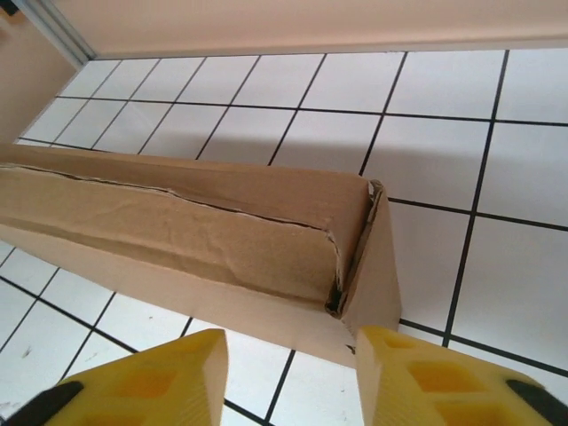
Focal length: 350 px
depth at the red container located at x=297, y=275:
red container not visible
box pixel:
x=177, y=231
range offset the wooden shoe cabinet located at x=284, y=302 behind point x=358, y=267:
no wooden shoe cabinet in view
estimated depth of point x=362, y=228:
5.2 in
